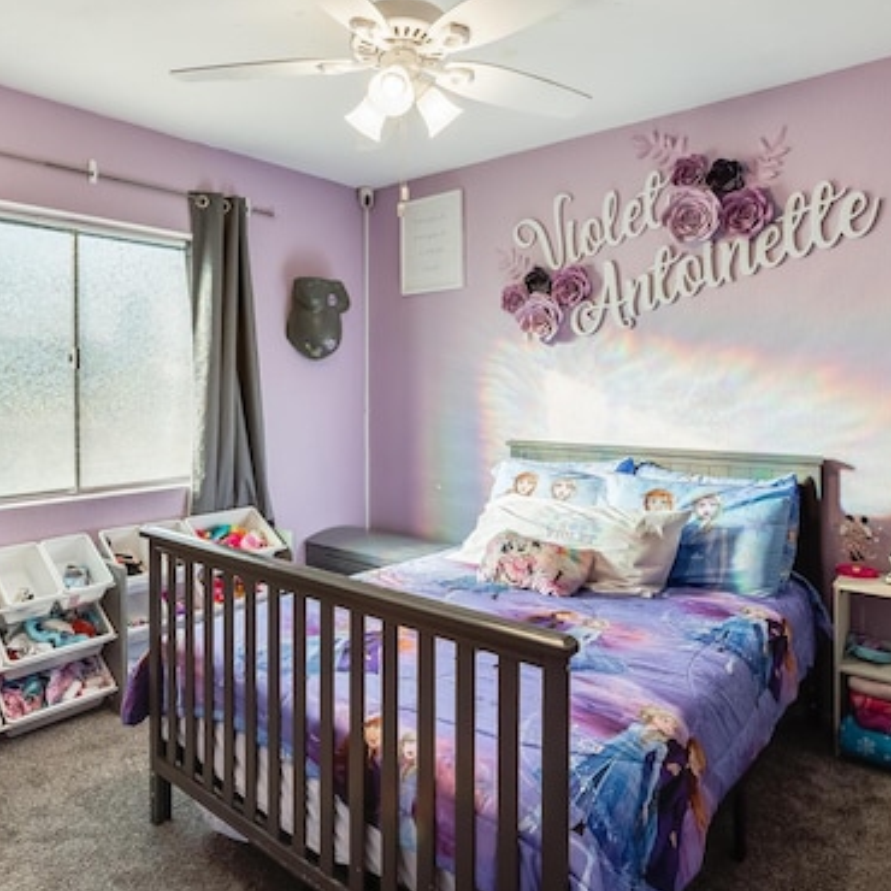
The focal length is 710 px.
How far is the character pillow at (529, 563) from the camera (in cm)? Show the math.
Edges: (483, 553), (589, 580)
Real size ≈ 36.5 cm
Apparent size = sqrt((589 - 483)^2 + (580 - 553)^2) = 109 px
Distance from the camera = focal length * real size / apparent size = 710 * 36.5 / 109 = 237.8 cm
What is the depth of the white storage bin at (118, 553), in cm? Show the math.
Edges: (129, 525), (129, 575)
Real size ≈ 21.4 cm
Apparent size = 575 - 525 = 50 px
Distance from the camera = focal length * real size / apparent size = 710 * 21.4 / 50 = 303.9 cm
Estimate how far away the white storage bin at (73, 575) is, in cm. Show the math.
Edges: (67, 535), (91, 602)
Real size ≈ 28.6 cm
Apparent size = sqrt((91 - 67)^2 + (602 - 535)^2) = 71 px
Distance from the camera = focal length * real size / apparent size = 710 * 28.6 / 71 = 286.0 cm
